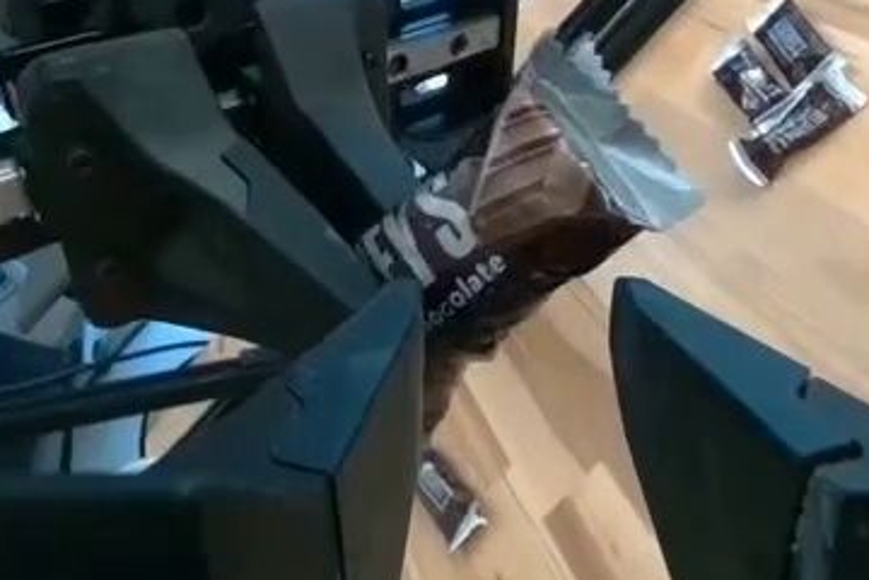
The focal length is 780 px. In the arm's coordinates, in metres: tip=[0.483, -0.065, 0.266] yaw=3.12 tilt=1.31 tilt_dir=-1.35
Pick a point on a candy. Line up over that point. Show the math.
Candy: at (498, 235)
Going straight down, the gripper lands at: (531, 308)
Error right in the image ≈ 0.003 m
Error up in the image ≈ 0.004 m
Image right, in the arm's axes = (cos(yaw), sin(yaw)) = (cos(3.12), sin(3.12)) = (-1.000, 0.022)
Image up, in the arm's axes = (-sin(yaw), cos(yaw)) = (-0.022, -1.000)
Move = error right * image right + error up * image up = 0.003 * (-1.000, 0.022) + 0.004 * (-0.022, -1.000) = (-0.003, -0.004) m
Goal = tip + move = (0.483, -0.065) + (-0.003, -0.004) = (0.480, -0.069) m
Length of the move = sqrt((-0.003)^2 + (-0.004)^2) = 0.005 m
Already lined up (within 0.02 m)? 0.005 < 0.02, so yes
